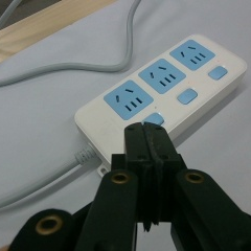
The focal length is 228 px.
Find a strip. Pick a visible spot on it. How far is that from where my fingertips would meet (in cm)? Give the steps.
Where the fingertips would meet: at (143, 140), depth ≈ 11.4 cm
Strip: at (164, 94), depth ≈ 20.7 cm
Ahead = object depth − fingertip depth = 20.7 − 11.4 = 9.3 cm
Right of the fingertips ≈ 2.7 cm
Down from the fingertips ≈ -3.6 cm
Distance = √(ahead² + right² + down²) = √(9.3² + 2.7² + (-3.6)²) = 10.3 cm
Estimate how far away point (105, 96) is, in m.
0.21
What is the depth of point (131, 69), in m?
0.27
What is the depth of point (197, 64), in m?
0.22
